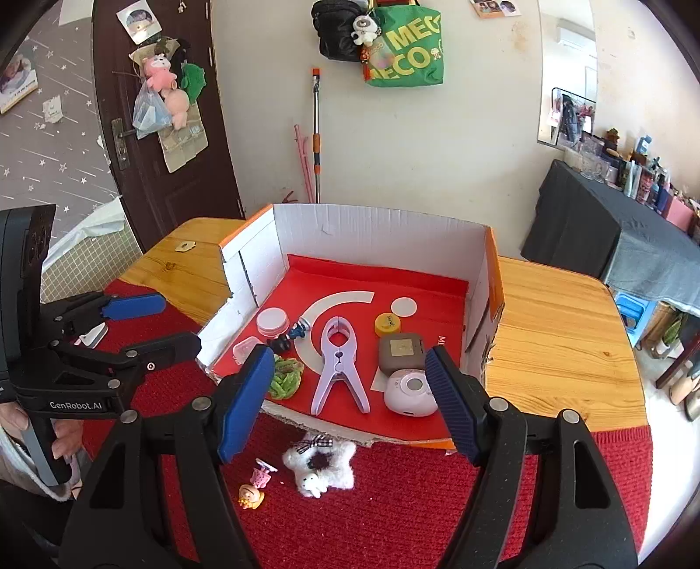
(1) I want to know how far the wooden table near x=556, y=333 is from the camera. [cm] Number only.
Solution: 27.7
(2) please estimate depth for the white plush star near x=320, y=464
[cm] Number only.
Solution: 19.0
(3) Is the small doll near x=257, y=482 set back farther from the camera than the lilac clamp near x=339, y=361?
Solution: No
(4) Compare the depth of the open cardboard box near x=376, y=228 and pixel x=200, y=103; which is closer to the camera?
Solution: open cardboard box near x=376, y=228
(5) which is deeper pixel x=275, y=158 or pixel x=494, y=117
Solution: pixel x=275, y=158
